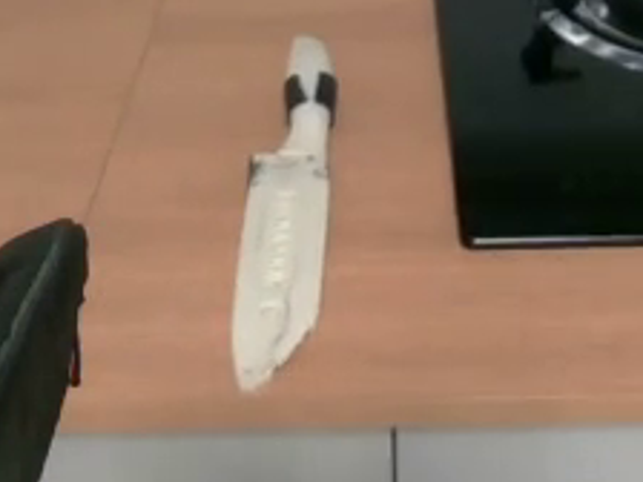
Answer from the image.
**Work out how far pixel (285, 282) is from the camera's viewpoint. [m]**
0.456m or so.

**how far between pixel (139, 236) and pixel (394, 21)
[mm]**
The distance is about 253mm.

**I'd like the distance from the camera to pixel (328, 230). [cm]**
It's 49.2cm away.

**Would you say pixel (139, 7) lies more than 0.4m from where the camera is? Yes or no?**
Yes.

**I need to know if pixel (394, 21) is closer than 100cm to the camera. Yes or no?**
Yes.

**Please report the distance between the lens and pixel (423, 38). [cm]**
62.9cm or so.

